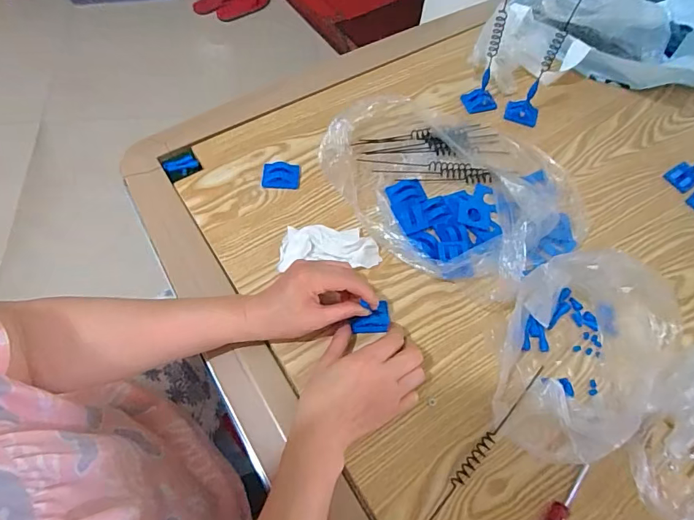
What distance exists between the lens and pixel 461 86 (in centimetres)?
64.2

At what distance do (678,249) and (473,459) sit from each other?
37.4 cm

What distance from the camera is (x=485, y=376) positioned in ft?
1.457

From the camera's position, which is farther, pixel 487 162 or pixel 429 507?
pixel 487 162

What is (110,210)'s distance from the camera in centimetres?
146.9

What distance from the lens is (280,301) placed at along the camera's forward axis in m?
0.411

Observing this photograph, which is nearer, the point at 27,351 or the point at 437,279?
the point at 27,351

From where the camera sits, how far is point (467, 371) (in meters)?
0.447

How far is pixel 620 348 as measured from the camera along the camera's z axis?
17.99 inches

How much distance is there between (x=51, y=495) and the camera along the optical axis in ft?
0.954

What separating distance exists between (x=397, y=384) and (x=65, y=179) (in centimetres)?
153.0

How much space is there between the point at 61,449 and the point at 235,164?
35.5 cm

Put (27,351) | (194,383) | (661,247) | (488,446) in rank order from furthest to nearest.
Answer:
(194,383)
(661,247)
(488,446)
(27,351)

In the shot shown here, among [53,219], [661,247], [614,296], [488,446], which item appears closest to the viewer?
[488,446]

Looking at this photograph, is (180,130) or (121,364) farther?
(180,130)

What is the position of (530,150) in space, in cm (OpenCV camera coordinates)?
(24.5, -14.6, 58.1)

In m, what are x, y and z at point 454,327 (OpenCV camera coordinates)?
(0.115, 0.072, 0.469)

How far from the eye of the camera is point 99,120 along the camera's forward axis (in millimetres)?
1601

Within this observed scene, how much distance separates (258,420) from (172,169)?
32.7cm

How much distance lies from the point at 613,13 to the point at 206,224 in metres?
0.608

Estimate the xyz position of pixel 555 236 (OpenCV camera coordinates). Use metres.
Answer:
(0.245, -0.028, 0.510)

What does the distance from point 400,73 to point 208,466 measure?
0.593 m

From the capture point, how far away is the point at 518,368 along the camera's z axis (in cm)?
44.6
